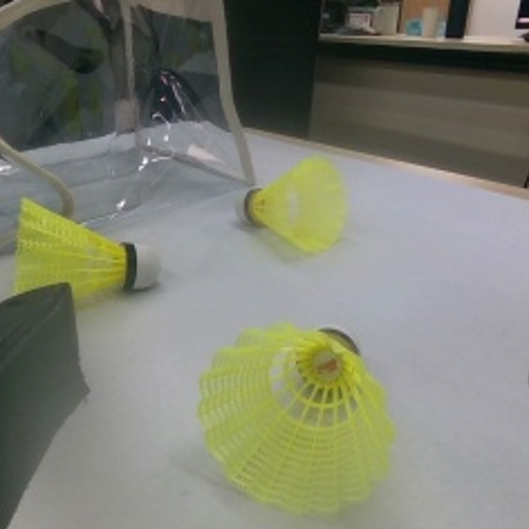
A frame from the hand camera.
### What's the actual width across the yellow plastic shuttlecock seen at (292, 413), in cm?
roughly 6.3 centimetres

### Find the depth of the yellow plastic shuttlecock seen at (292, 413). (Unit: cm)
roughly 19.3 centimetres

